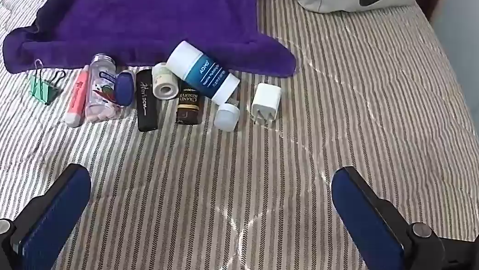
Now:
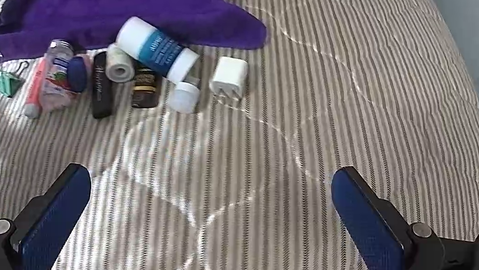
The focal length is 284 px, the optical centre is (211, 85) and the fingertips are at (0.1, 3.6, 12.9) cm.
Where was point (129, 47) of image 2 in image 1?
[178, 68]
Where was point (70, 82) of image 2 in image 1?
[116, 95]
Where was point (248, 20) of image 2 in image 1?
[281, 51]
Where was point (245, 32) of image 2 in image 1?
[277, 62]
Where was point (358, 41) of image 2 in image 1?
[372, 74]
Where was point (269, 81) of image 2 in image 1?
[298, 106]
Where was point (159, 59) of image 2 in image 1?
[207, 81]
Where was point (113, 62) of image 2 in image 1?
[160, 81]
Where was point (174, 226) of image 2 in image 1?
[218, 230]
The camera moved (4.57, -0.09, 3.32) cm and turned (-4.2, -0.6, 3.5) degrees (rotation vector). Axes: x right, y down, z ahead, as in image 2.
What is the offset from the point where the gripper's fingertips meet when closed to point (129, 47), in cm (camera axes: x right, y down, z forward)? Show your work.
Match in image 1: (178, 68)
Lens distortion: too large to triangulate
Depth ≈ 26.1 cm
Right of the camera ≈ -7.9 cm
Down from the camera ≈ -3.6 cm
Offset = (right, down, depth) - fingertips = (-7.9, -3.6, 26.1) - (0.1, 3.6, 12.9) = (-8.0, -7.2, 13.2) cm
Between the fingers? no
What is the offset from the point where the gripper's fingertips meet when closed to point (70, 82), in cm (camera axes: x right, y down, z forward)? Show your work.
Match in image 1: (116, 95)
Lens distortion: too large to triangulate
Depth ≈ 26.5 cm
Right of the camera ≈ -14.5 cm
Down from the camera ≈ -0.3 cm
Offset = (right, down, depth) - fingertips = (-14.5, -0.3, 26.5) - (0.1, 3.6, 12.9) = (-14.6, -3.9, 13.6) cm
Between the fingers? no
